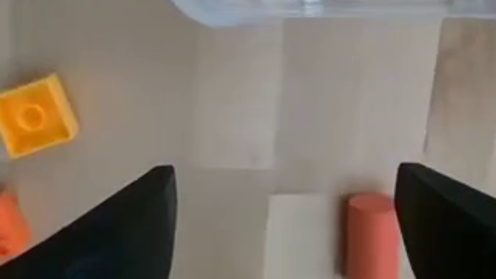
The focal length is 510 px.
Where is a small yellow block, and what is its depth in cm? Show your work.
Location: (30, 108)
Endpoints: (22, 87), (44, 147)
Span in the image = √((44 − 22)² + (147 − 87)²) = 64 px
Physical span ≈ 3.1 cm
Distance from the camera = focal length × physical span ÷ span in the image = 510 × 3.1 ÷ 64 = 24.7 cm
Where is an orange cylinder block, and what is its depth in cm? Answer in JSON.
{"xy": [371, 218], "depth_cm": 28.4}
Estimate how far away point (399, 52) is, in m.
0.293
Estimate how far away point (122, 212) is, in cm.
8.0
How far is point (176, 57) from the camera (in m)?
0.272
